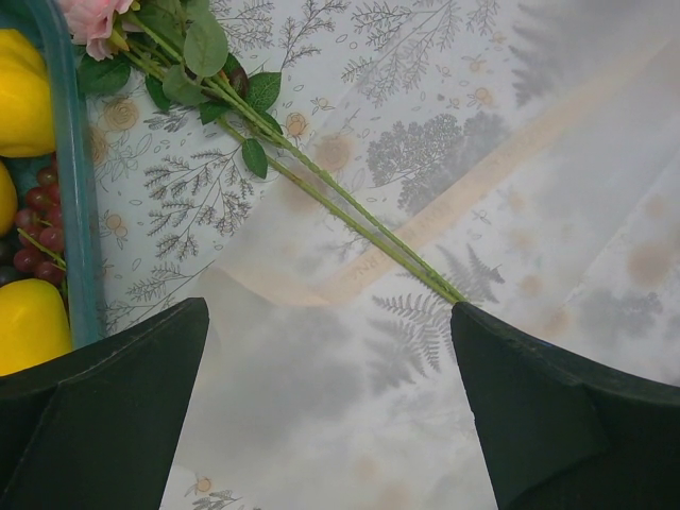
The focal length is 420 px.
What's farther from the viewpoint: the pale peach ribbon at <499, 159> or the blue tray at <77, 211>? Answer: The pale peach ribbon lies farther out.
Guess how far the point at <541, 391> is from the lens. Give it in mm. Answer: Approximately 86 millimetres.
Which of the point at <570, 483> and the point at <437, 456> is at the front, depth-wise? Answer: Should be the point at <570, 483>.
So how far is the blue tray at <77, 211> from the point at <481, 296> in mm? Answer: Close to 320 millimetres.
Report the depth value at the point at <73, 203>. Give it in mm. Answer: Estimated at 259 millimetres.
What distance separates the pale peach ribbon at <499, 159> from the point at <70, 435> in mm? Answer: The distance is about 371 millimetres.
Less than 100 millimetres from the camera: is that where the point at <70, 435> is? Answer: yep
